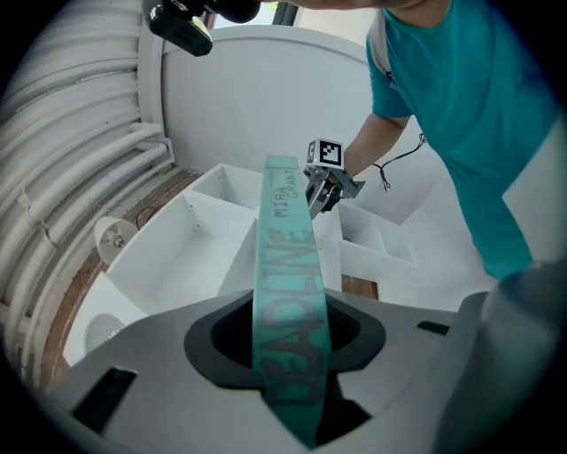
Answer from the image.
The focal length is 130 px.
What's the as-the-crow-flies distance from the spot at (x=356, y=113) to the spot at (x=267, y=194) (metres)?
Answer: Roughly 0.910 metres.
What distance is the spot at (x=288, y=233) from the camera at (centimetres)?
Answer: Roughly 10.3 centimetres.
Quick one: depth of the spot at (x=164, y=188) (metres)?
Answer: Roughly 0.858 metres.
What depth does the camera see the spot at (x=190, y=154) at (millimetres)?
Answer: Roughly 989 millimetres.
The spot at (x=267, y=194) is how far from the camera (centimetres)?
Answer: Roughly 12.1 centimetres.
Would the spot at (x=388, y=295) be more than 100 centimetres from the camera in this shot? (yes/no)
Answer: No.
